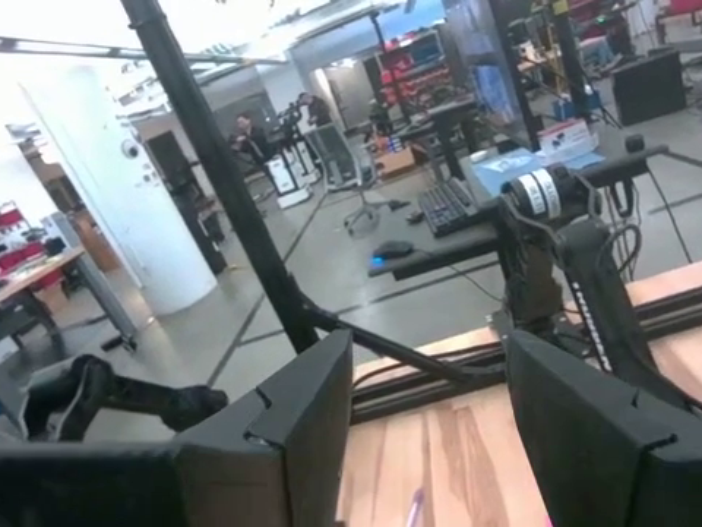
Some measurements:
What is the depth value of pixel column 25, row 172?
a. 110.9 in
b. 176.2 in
b
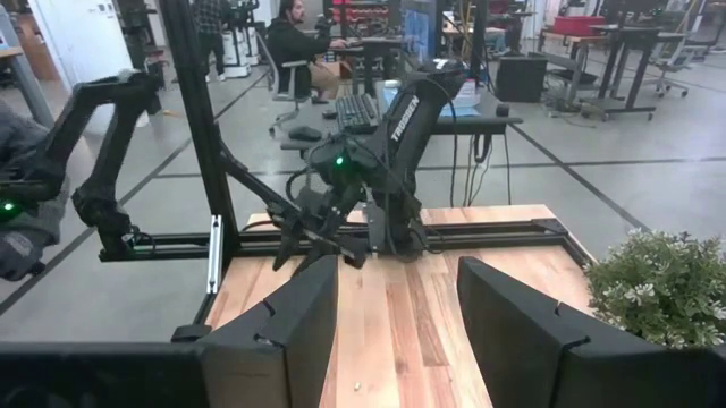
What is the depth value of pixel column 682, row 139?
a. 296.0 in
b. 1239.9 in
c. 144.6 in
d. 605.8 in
c
